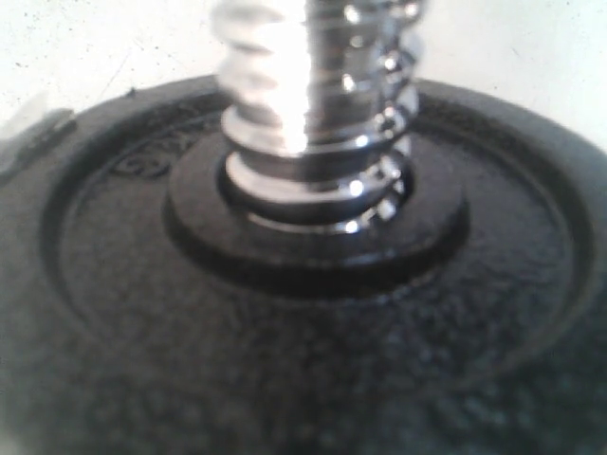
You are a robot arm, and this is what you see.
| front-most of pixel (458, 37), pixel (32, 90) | Pixel (32, 90) |
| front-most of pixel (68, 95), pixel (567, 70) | Pixel (68, 95) |
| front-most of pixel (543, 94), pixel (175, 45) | Pixel (175, 45) |
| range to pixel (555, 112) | 22cm |
